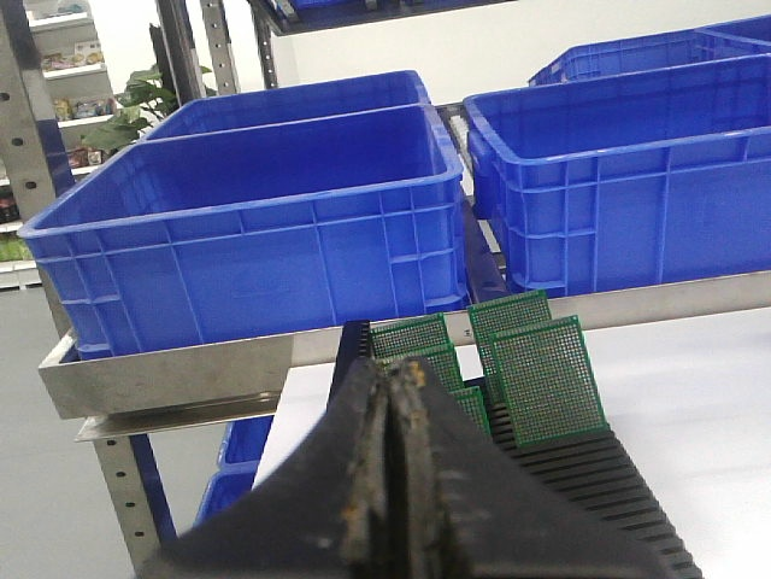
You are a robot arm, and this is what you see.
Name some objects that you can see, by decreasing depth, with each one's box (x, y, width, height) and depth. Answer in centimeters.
- blue plastic bin: [529, 30, 181, 56]; 159.1 cm
- blue plastic bin: [145, 71, 285, 69]; 108.5 cm
- blue plastic bin: [699, 16, 72, 43]; 106.7 cm
- blue plastic bin: [194, 462, 65, 64]; 95.5 cm
- metal shelving rack: [0, 0, 771, 568]; 61.9 cm
- blue plastic bin: [20, 105, 447, 253]; 54.8 cm
- blue plastic bin: [465, 55, 306, 242]; 54.3 cm
- green mesh panel: [371, 312, 80, 46]; 45.0 cm
- green mesh panel: [469, 291, 82, 113]; 44.2 cm
- green mesh panel: [381, 344, 83, 48]; 39.2 cm
- green mesh panel: [492, 317, 116, 128]; 38.7 cm
- green mesh panel: [452, 386, 40, 48]; 33.8 cm

